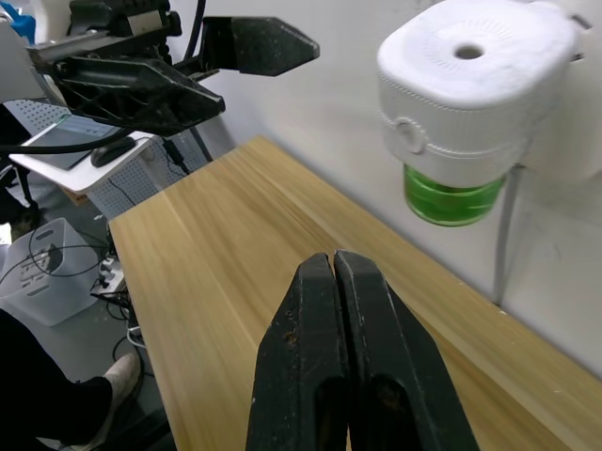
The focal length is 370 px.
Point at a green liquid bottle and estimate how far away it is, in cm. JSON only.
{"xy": [444, 206], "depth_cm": 17.0}
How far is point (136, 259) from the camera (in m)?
0.53
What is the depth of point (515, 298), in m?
0.30
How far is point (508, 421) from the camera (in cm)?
27.3
